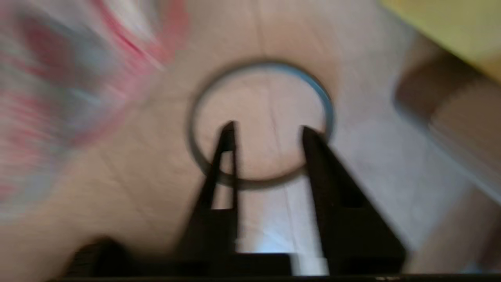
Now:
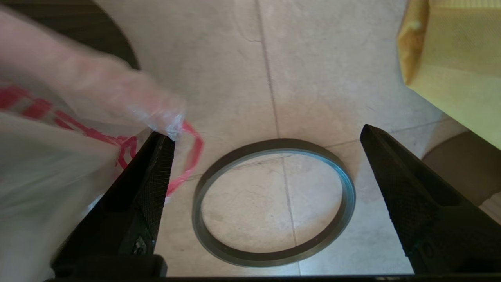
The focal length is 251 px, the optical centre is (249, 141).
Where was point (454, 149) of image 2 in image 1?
[424, 71]
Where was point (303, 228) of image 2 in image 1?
[289, 154]
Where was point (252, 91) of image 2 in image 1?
[238, 7]
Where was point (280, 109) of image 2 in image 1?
[264, 26]
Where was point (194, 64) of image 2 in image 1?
out of view
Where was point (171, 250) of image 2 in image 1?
[169, 173]
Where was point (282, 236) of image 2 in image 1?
[270, 162]
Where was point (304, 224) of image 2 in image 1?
[290, 150]
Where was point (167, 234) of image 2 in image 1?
[164, 155]
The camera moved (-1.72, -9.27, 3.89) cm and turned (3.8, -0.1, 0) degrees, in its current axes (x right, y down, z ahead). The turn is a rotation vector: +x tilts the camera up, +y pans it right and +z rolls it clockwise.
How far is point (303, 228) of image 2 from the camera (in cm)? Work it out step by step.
Match in image 1: (289, 154)
Lens distortion: small
With the camera's turn undone = (289, 154) rotated by (-3.8, 0.1, 0) degrees = (290, 171)
Disparity in y = 171 − 228 = -57 px
Pixels from centre = 171 − 141 = 30 px
Depth = (focal length × move down − pixels from centre × move ahead) / disparity = (251 × (-9.27) − 30 × 3.89) / (-57) = (-2326.77 − 116.7) / (-57) = -2443.47 / (-57) = 42.9 cm
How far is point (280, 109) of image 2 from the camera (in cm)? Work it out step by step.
Match in image 1: (264, 26)
Lens distortion: small
With the camera's turn undone = (264, 26) rotated by (-3.8, 0.1, 0) degrees = (264, 46)
Disparity in y = 46 − 109 = -63 px
Pixels from centre = 46 − 141 = -95 px
Depth = (focal length × move down − pixels from centre × move ahead) / disparity = (251 × (-9.27) − (-95) × 3.89) / (-63) = (-2326.77 − (-369.55)) / (-63) = -1957.22 / (-63) = 31.1 cm
